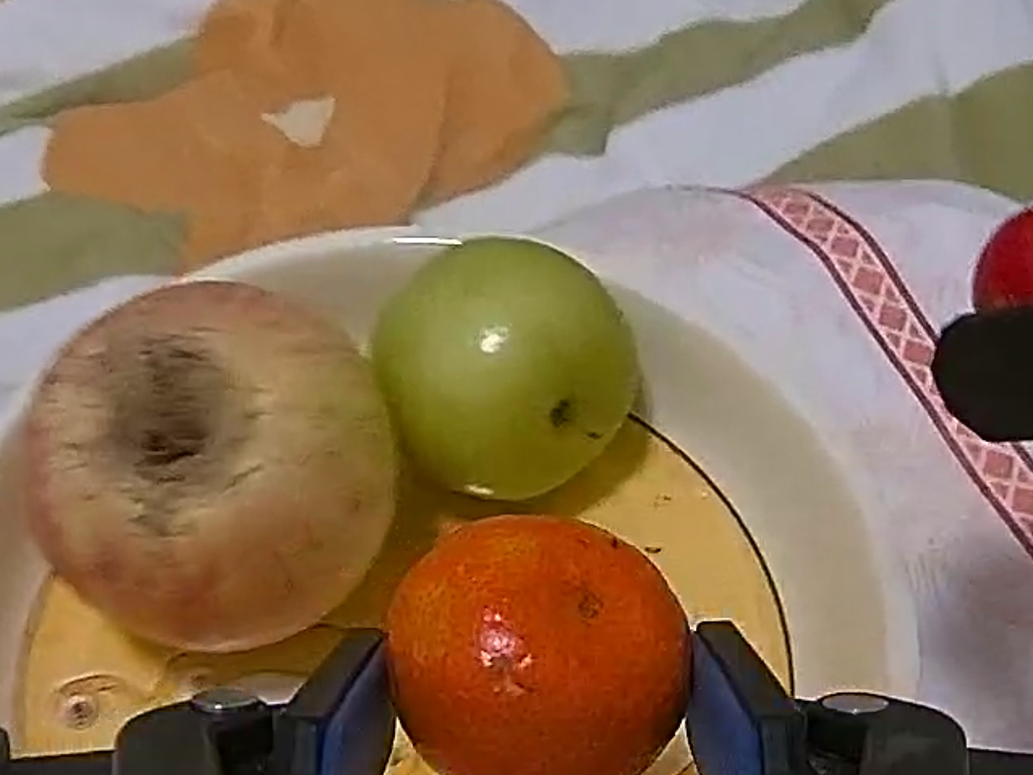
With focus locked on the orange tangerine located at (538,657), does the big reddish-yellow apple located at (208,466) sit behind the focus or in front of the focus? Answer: behind the focus
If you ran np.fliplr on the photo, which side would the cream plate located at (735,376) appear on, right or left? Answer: left
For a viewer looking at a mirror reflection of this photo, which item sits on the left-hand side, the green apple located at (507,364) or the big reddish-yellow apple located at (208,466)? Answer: the green apple
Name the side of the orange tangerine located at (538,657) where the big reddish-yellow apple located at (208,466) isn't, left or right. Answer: right
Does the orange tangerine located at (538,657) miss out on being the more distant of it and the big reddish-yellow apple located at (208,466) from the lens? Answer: yes
